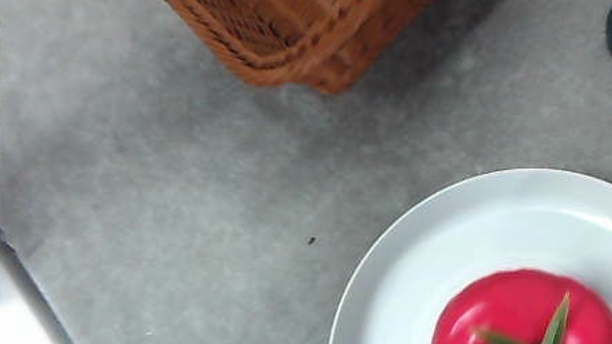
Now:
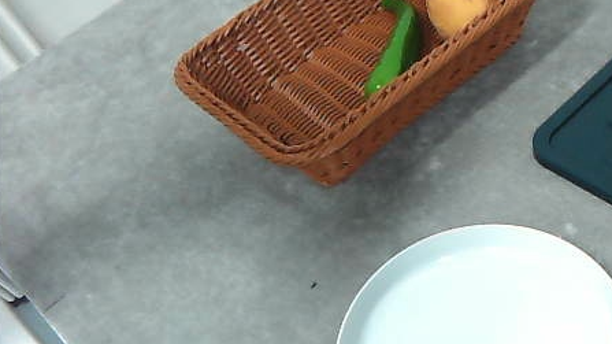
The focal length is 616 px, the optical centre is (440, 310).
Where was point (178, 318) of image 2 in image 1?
[160, 277]
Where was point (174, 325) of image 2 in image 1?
[156, 286]
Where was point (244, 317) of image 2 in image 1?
[231, 281]
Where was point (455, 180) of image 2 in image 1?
[494, 86]
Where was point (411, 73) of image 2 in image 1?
out of view
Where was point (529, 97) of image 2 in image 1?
out of view
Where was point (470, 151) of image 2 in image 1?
[517, 39]
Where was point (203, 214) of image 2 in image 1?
[184, 135]
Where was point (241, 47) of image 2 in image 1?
out of view
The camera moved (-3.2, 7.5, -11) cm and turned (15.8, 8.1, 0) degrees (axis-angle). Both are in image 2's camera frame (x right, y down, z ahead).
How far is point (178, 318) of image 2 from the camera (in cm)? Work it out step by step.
Match in image 1: (160, 277)
Lens distortion: small
Without the rotation = (160, 277) rotated by (-15.8, -8.1, 0) degrees = (38, 454)
Parallax in x = 38 - 178 = -140 px
Pixels from centre = 38 - 440 = -402 px
Depth = (focal length * move right - pixels from centre * move ahead) / parallax = (616 * (-3.2) - (-402) * (-11)) / (-140) = (-1971.2 - 4422) / (-140) = -6393.2 / (-140) = 45.7 cm
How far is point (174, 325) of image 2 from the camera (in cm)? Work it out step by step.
Match in image 1: (156, 286)
Lens distortion: small
Without the rotation = (156, 286) rotated by (-15.8, -8.1, 0) degrees = (31, 464)
Parallax in x = 31 - 174 = -143 px
Pixels from centre = 31 - 440 = -409 px
Depth = (focal length * move right - pixels from centre * move ahead) / parallax = (616 * (-3.2) - (-409) * (-11)) / (-143) = (-1971.2 - 4499) / (-143) = -6470.2 / (-143) = 45.2 cm
